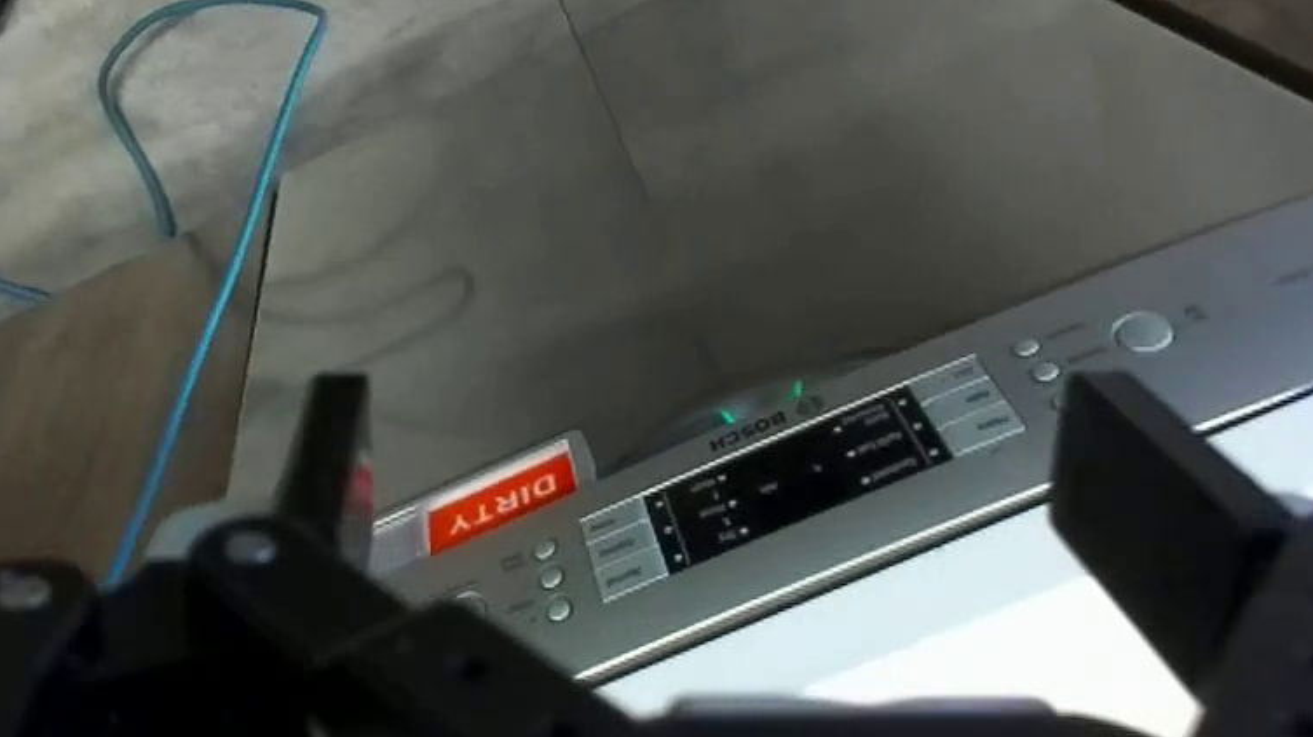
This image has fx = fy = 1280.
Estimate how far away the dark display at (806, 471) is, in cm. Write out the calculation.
Physical size ≈ 11.8 cm
Opposite edges: (655, 534), (928, 421)
Apparent size = √((928 − 655)² + (534 − 421)²) = 295 px
Depth = focal length × physical size ÷ apparent size = 1280 × 11.8 ÷ 295 = 51.2 cm
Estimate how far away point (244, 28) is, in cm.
116.2
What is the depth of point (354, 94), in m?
1.193
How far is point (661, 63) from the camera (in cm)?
95.4
